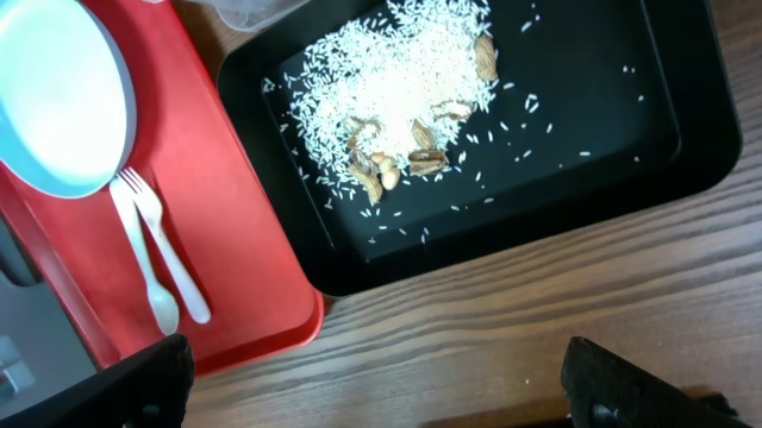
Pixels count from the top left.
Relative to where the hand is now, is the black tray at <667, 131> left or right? right
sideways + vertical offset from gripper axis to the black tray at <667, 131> 0.175 m right, 0.020 m up
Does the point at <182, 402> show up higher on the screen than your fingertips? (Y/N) N
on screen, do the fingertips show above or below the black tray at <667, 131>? below
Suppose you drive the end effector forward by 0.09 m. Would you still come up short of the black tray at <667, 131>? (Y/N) Y
